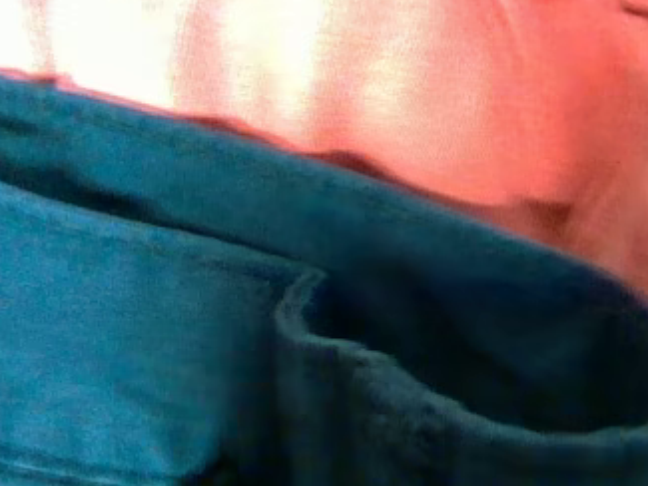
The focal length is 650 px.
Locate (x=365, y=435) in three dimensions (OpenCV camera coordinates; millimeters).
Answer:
(5, 23, 76)

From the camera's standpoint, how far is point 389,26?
3.56 inches

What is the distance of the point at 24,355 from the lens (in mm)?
108

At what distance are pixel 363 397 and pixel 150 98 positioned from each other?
5.7 centimetres

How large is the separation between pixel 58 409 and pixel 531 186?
79 millimetres

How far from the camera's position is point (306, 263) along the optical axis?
0.096 meters

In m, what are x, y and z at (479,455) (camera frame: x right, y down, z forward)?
(0.016, 0.022, 0.065)

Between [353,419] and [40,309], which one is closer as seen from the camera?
[353,419]

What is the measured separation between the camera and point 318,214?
0.307 feet

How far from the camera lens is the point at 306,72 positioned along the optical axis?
9.4 centimetres

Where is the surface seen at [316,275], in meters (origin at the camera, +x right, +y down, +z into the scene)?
(-0.001, 0.005, 0.094)

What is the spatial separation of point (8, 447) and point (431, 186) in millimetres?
78

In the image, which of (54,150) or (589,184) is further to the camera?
(54,150)

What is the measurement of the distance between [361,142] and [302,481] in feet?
0.154

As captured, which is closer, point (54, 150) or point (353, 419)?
point (353, 419)

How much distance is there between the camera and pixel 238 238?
100 millimetres

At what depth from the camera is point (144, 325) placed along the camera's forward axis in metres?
0.101

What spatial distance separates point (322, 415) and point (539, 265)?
3.4 cm

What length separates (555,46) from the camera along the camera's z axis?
0.292 feet

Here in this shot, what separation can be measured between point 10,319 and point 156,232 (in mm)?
28

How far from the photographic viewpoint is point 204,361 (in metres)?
0.098
